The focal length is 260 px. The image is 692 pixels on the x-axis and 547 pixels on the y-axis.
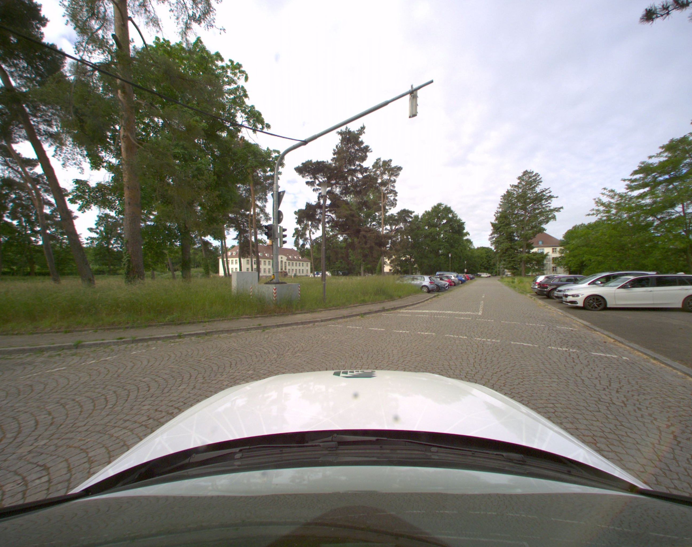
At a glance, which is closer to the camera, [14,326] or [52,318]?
[14,326]

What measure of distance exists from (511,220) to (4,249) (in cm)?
13410

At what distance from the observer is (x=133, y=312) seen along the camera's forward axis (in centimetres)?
798

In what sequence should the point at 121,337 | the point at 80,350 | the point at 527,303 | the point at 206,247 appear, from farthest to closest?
the point at 206,247 → the point at 527,303 → the point at 121,337 → the point at 80,350

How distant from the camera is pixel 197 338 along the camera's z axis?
6.85 m

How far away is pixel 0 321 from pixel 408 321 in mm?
11546

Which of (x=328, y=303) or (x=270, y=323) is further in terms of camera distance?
(x=328, y=303)

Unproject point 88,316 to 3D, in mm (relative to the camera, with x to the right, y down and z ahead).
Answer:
(-7759, 1308, 7651)

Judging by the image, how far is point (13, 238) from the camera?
211ft

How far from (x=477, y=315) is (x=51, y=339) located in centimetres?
1245

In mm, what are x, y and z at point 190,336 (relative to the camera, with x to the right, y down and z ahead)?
(-4284, 1685, 6900)

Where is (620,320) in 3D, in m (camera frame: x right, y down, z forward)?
(8.62, 1.55, 8.27)

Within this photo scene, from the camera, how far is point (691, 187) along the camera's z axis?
1499 centimetres

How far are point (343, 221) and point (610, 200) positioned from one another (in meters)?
20.6

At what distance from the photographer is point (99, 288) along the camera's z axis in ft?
30.5

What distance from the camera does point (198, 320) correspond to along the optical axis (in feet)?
27.0

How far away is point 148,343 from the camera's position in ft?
21.0

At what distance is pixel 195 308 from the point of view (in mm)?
8708

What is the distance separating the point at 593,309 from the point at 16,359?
58.2 feet

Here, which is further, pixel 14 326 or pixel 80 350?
pixel 14 326

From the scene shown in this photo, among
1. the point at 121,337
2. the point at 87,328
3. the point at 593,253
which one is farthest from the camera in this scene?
the point at 593,253

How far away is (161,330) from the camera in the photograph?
7387mm

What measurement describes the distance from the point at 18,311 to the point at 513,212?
85673mm
